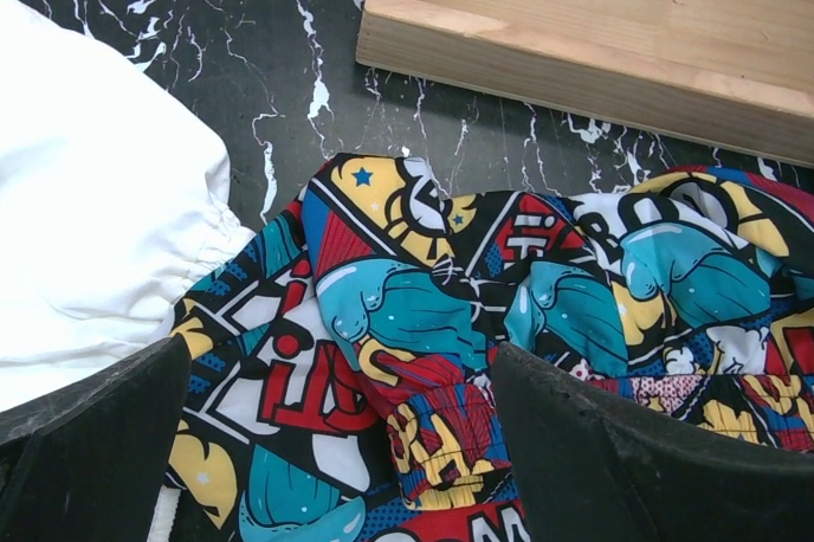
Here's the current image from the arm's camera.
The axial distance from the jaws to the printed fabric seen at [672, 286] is 112 mm.
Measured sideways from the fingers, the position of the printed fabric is 198 mm to the right.
